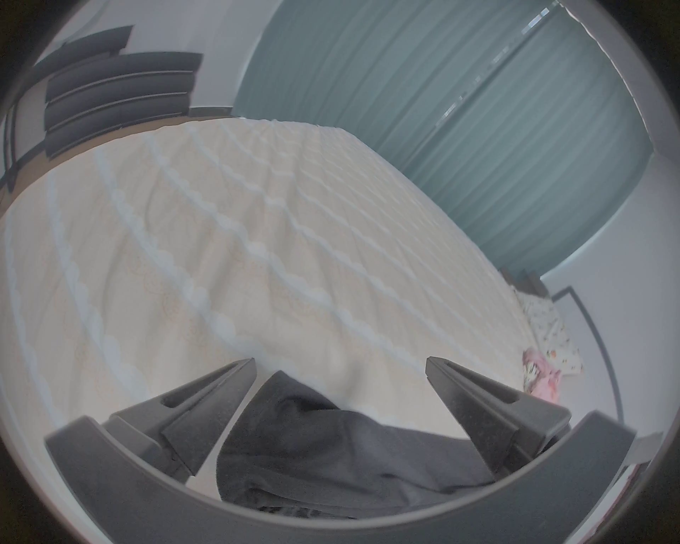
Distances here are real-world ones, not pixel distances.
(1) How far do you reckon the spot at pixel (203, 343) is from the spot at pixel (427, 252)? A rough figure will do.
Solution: 44 centimeters
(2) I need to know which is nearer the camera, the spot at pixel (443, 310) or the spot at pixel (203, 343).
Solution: The spot at pixel (203, 343)
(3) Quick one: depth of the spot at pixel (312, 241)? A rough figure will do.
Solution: 22 centimeters
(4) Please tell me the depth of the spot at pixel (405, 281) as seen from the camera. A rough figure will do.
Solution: 28 centimeters
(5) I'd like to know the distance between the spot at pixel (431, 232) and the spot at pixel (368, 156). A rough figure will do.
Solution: 48 centimeters
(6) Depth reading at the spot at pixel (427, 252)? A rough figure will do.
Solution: 41 centimeters
